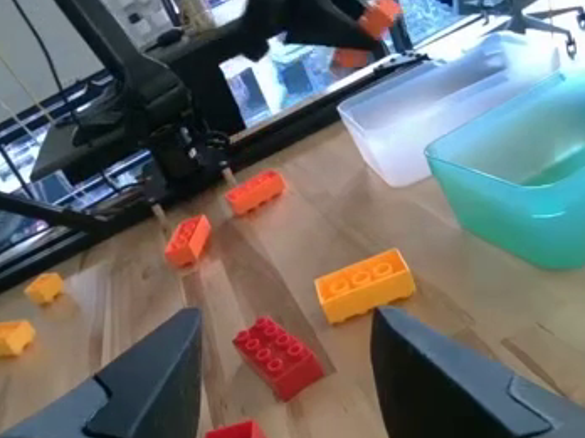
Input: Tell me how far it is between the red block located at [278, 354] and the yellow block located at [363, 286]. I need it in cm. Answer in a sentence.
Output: Between the red block located at [278, 354] and the yellow block located at [363, 286], the distance is 7.6 cm.
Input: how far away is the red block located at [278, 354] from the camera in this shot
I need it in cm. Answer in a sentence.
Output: Along the camera's viewing axis, the red block located at [278, 354] is 35.3 cm out.
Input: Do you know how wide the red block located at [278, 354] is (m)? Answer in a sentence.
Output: Edge to edge, the red block located at [278, 354] spans 0.033 m.
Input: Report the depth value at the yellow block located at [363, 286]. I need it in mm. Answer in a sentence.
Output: The yellow block located at [363, 286] lies at roughly 373 mm from the camera.
